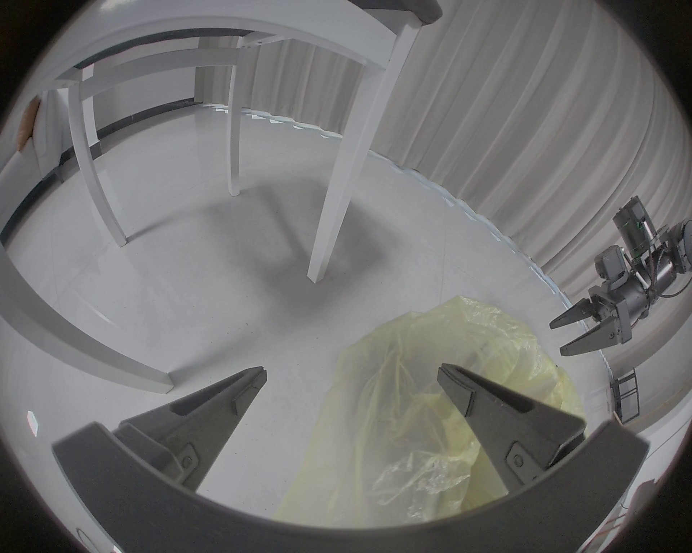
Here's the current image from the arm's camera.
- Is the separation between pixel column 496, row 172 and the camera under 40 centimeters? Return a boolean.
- False
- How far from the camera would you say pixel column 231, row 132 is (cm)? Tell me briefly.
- Around 32.3 centimeters.
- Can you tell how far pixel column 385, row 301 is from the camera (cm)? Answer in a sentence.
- It's roughly 41.5 centimeters from the lens.
